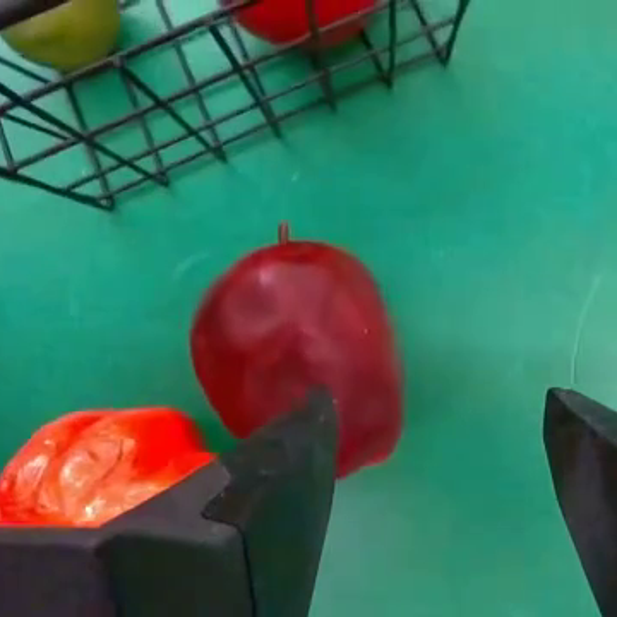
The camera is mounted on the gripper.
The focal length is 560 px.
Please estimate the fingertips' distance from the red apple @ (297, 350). ~6.0 cm
